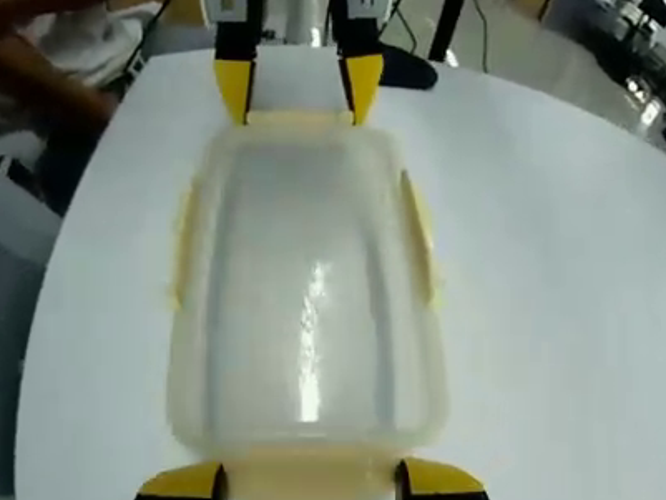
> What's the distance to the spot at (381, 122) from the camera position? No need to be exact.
About 32 cm
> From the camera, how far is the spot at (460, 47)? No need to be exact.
About 206 cm
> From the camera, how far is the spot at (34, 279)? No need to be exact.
About 21 cm
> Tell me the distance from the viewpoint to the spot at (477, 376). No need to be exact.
About 20 cm
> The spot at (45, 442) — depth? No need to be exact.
About 15 cm
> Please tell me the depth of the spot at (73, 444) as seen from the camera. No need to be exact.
About 15 cm
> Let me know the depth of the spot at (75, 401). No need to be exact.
About 16 cm
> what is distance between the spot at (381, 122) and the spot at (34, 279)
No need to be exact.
About 34 cm
